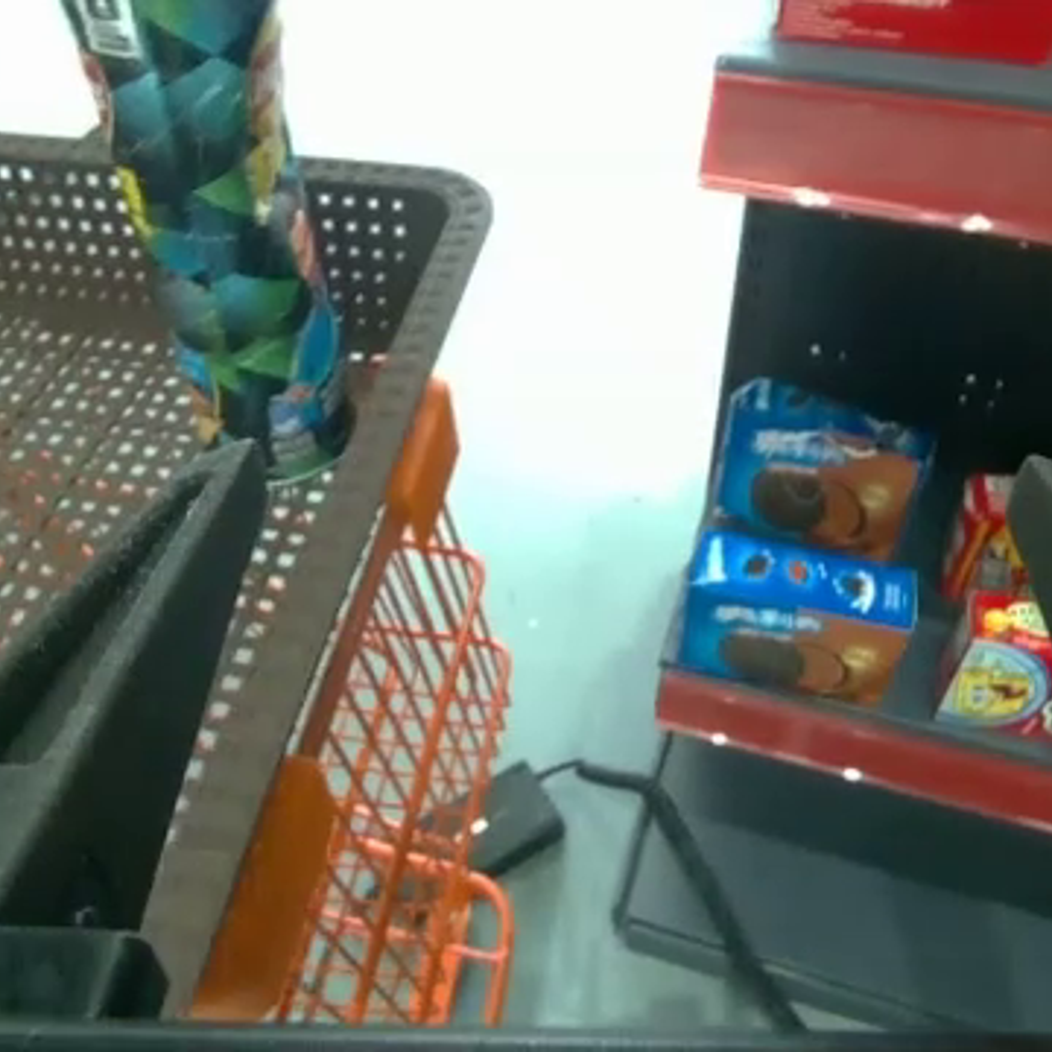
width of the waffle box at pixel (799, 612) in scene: 13.8 centimeters
